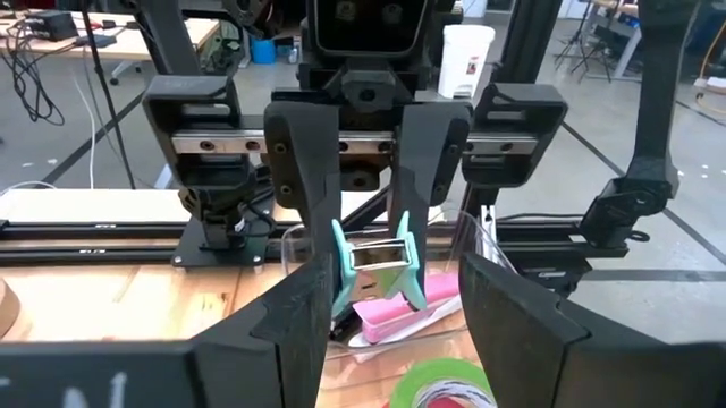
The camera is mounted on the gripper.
Q1. sideways and vertical correction to aim the gripper at the green tape roll in cm? Answer in a sentence.
A1. Aligning the claw with the green tape roll in the end effector's frame takes 6.1 cm right and 21.1 cm down.

Q2. How far forward, along the gripper's axis, is the green tape roll from the tips of the jaws in cm? Answer in a sentence.
A2. The green tape roll lies ahead of the gripper tips, along the gripper axis, by 17.0 cm.

